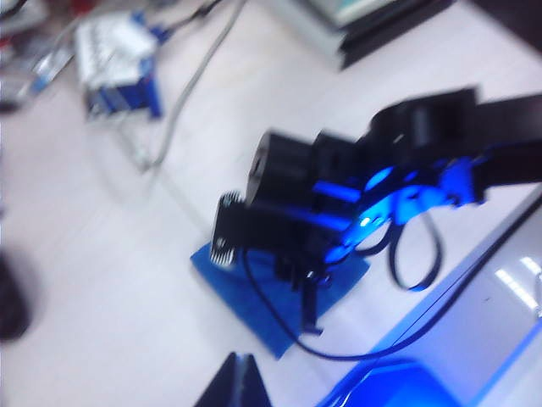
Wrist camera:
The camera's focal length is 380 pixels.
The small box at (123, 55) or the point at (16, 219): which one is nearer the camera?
the point at (16, 219)
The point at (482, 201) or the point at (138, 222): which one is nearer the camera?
the point at (482, 201)
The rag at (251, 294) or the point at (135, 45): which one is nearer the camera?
the rag at (251, 294)
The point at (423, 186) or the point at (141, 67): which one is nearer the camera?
the point at (423, 186)
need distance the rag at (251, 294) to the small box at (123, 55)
approx. 15.2 inches
